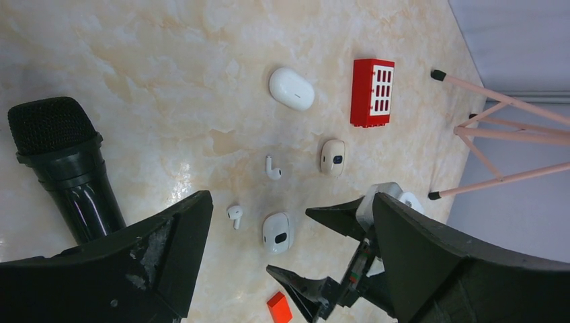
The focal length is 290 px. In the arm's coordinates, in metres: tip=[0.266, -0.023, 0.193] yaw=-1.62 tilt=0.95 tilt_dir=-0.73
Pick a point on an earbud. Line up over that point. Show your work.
Earbud: pixel (273, 173)
Spot straight below the gripper: (166, 155)
Offset right in the picture ~ 0.126 m
Offset up in the picture ~ -0.034 m
Picture right, in the arm's axes = (cos(yaw), sin(yaw)) = (cos(-1.62), sin(-1.62)) = (-0.049, -0.999)
Picture up, in the arm's axes = (-sin(yaw), cos(yaw)) = (0.999, -0.049)
Move = offset right * picture right + offset up * picture up = 0.126 * (-0.049, -0.999) + (-0.034) * (0.999, -0.049) = (-0.040, -0.124) m
Target = tip + move = (0.266, -0.023) + (-0.040, -0.124) = (0.226, -0.147) m
Distance to move = sqrt((-0.040)**2 + (-0.124)**2) = 0.130 m
Lined up before the move (within 0.02 m)? 0.130 >= 0.02, so no
